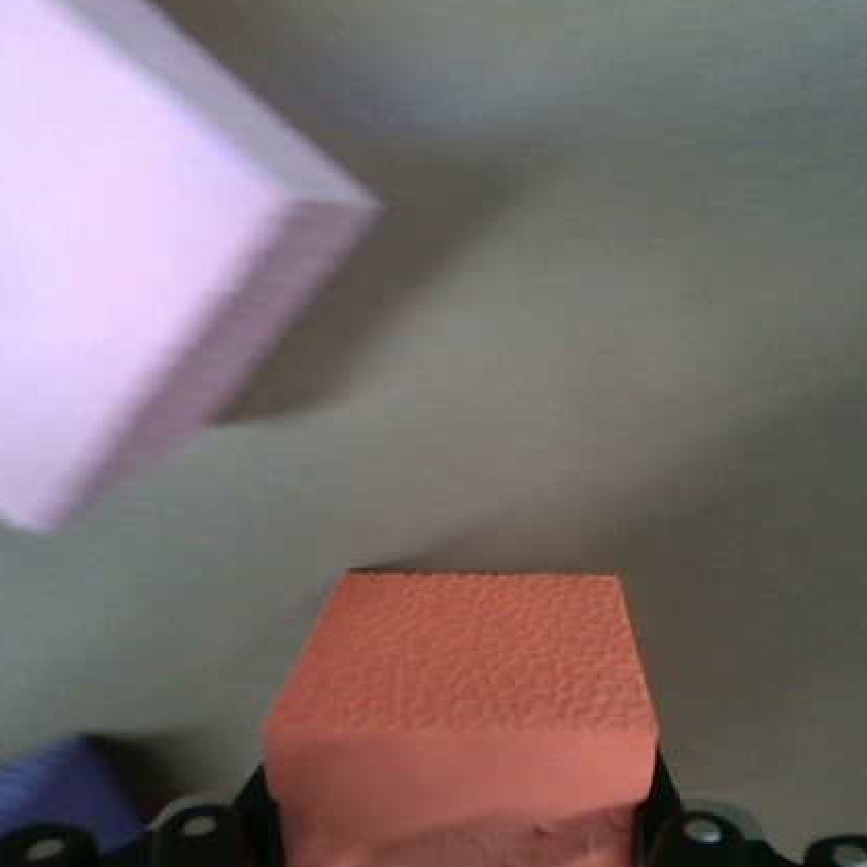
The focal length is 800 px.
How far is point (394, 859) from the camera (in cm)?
12.6
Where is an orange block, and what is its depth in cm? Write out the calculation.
Pixel: (462, 725)
Opposite edges: (266, 768), (651, 768)
Span in pixels = 651 - 266 = 385 px
Actual span ≈ 5.9 cm
Distance from the camera = focal length × actual span / span in pixels = 800 × 5.9 / 385 = 12.3 cm
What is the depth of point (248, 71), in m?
0.144
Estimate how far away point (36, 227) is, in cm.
9.5
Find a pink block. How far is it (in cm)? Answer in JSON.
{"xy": [95, 231], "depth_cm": 9.5}
